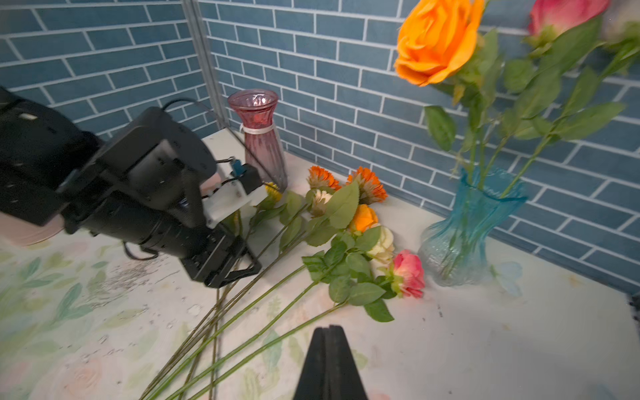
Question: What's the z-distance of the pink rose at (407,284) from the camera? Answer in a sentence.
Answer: The pink rose at (407,284) sits 38.9 centimetres from the camera.

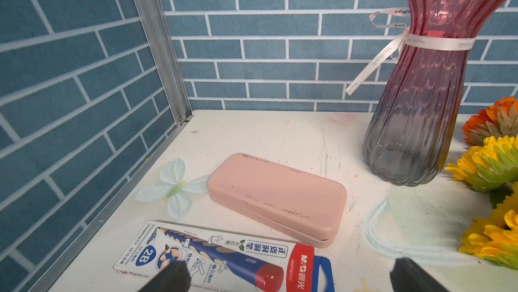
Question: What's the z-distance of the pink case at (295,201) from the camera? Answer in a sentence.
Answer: The pink case at (295,201) sits 23.4 centimetres from the camera.

